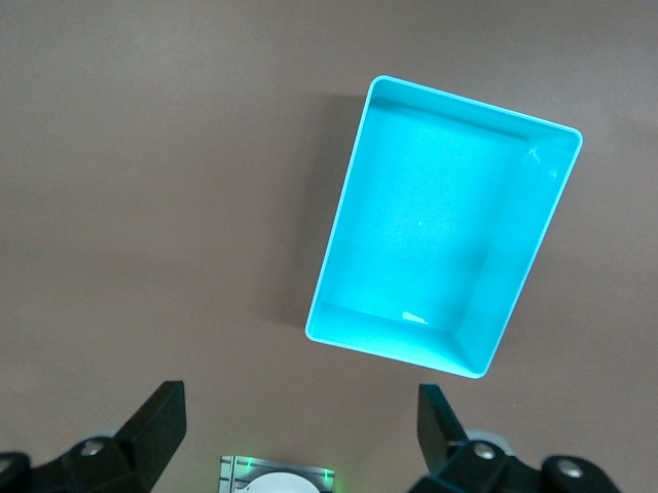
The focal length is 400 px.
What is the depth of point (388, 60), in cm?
49.9
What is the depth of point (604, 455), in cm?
66.2
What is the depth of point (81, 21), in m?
0.489
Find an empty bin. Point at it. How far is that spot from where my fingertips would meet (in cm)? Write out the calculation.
Where the fingertips would meet: at (305, 392), depth: about 16.4 cm
Empty bin: at (350, 226), depth: about 56.0 cm
Ahead = object depth - fingertip depth = 56.0 - 16.4 = 39.6 cm
Right of the fingertips: about 3.7 cm
Down from the fingertips: about -9.0 cm
Total distance = sqrt(ahead^2 + right^2 + down^2) = sqrt(39.6^2 + 3.7^2 + (-9.0)^2) = 40.8 cm
